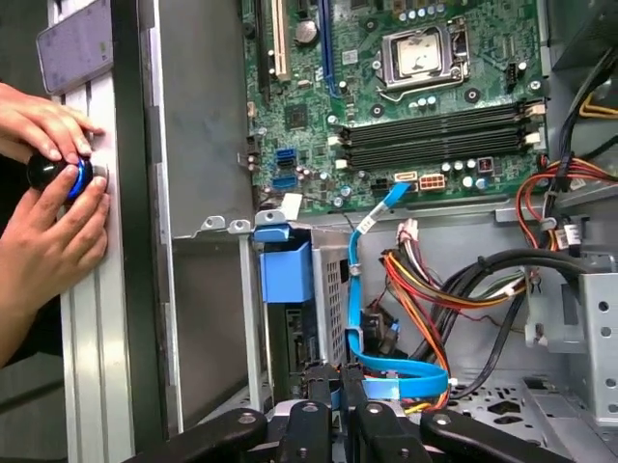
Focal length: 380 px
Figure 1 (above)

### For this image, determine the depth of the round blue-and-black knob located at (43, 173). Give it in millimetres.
401 millimetres or so.

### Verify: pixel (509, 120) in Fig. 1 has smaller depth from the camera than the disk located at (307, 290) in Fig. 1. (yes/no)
No.

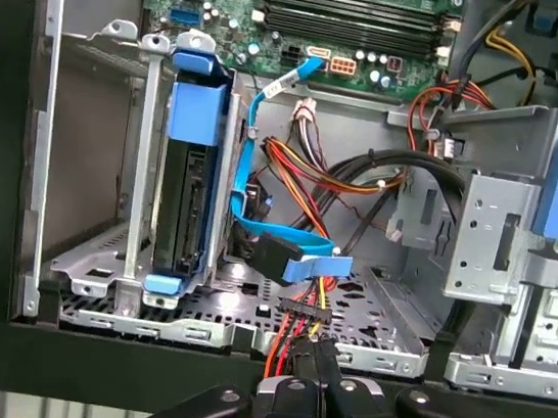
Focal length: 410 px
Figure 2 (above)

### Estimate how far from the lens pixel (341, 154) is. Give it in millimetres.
Around 345 millimetres.

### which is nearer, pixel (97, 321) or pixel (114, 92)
Pixel (97, 321), by the look of it.

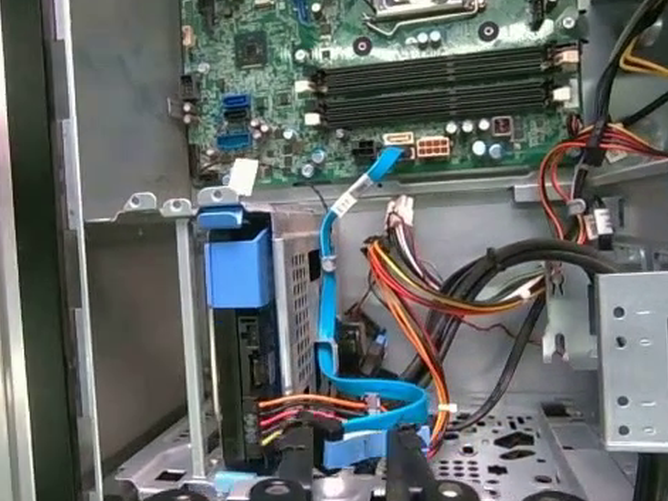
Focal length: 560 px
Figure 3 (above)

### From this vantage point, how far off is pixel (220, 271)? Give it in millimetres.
Depth: 224 millimetres.

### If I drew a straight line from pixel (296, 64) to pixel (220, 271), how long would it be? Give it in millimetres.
My estimate is 186 millimetres.

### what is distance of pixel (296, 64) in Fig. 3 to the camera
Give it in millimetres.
The camera is 357 millimetres from pixel (296, 64) in Fig. 3.

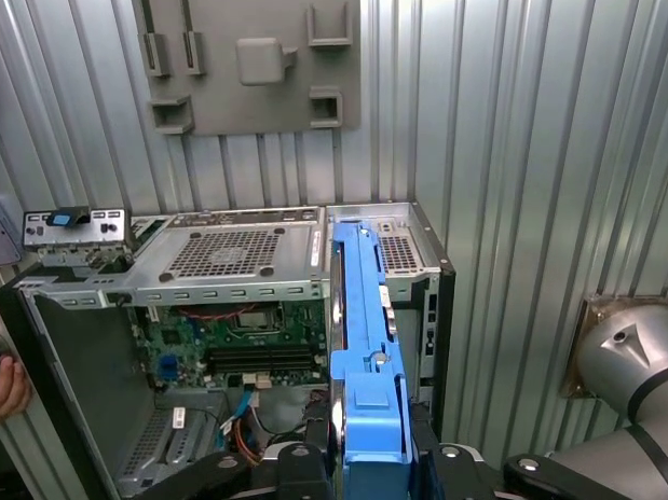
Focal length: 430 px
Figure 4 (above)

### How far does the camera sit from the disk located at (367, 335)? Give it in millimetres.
162 millimetres from the camera.

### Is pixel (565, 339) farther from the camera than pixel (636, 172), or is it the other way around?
Looks like pixel (565, 339).

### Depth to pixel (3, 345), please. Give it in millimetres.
Somewhere near 564 millimetres.

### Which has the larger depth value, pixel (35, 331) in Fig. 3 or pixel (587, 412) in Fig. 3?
Pixel (587, 412) in Fig. 3.

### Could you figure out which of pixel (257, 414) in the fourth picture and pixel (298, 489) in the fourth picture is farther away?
Pixel (257, 414) in the fourth picture, I'd say.

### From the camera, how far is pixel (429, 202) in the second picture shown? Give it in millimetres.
About 292 millimetres from the camera.

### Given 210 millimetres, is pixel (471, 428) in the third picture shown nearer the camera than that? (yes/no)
No.

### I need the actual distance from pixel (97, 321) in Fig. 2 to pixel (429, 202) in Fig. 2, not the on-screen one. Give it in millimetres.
roughly 227 millimetres

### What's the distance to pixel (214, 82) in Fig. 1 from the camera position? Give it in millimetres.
Approximately 320 millimetres.

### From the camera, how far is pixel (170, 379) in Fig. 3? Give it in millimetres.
Approximately 339 millimetres.

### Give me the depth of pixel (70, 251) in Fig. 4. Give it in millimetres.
The camera is 364 millimetres from pixel (70, 251) in Fig. 4.

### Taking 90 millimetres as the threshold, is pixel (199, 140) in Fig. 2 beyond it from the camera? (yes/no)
Yes.

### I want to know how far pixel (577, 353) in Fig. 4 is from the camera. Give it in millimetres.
Close to 555 millimetres.

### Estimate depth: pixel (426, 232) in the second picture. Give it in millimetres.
Roughly 296 millimetres.

